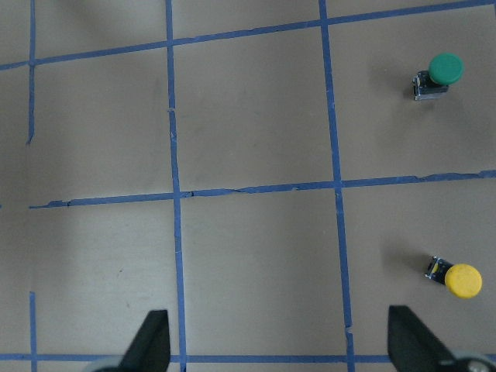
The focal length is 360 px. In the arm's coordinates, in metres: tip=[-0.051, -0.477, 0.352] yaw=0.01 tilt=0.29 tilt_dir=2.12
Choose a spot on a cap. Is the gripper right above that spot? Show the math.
Cap: at (446, 67)
Where the gripper would land: (298, 260)
Gap right in the picture ≈ 0.184 m
Gap up in the picture ≈ 0.224 m
Picture right, in the arm's axes = (cos(yaw), sin(yaw)) = (cos(0.01), sin(0.01)) = (1.000, 0.010)
Picture up, in the arm's axes = (-sin(yaw), cos(yaw)) = (-0.010, 1.000)
Move = gap right × picture right + gap up × picture up = 0.184 × (1.000, 0.010) + 0.224 × (-0.010, 1.000) = (0.182, 0.226) m
Goal = tip + move = (-0.051, -0.477) + (0.182, 0.226) = (0.131, -0.251) m
Length of the move = √(0.182² + 0.226²) = 0.290 m
Lined up (within 0.02 m)? 0.290 ≥ 0.02, so no
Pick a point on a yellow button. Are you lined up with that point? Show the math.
Yellow button: at (463, 279)
Where the gripper would land: (298, 260)
Gap right in the picture ≈ 0.186 m
Gap up in the picture ≈ -0.019 m
Picture right, in the arm's axes = (cos(yaw), sin(yaw)) = (cos(0.01), sin(0.01)) = (1.000, 0.010)
Picture up, in the arm's axes = (-sin(yaw), cos(yaw)) = (-0.010, 1.000)
Move = gap right × picture right + gap up × picture up = 0.186 × (1.000, 0.010) + (-0.019) × (-0.010, 1.000) = (0.186, -0.017) m
Goal = tip + move = (-0.051, -0.477) + (0.186, -0.017) = (0.135, -0.494) m
Length of the move = √(0.186² + (-0.017)²) = 0.187 m
Lined up (within 0.02 m)? 0.187 ≥ 0.02, so no
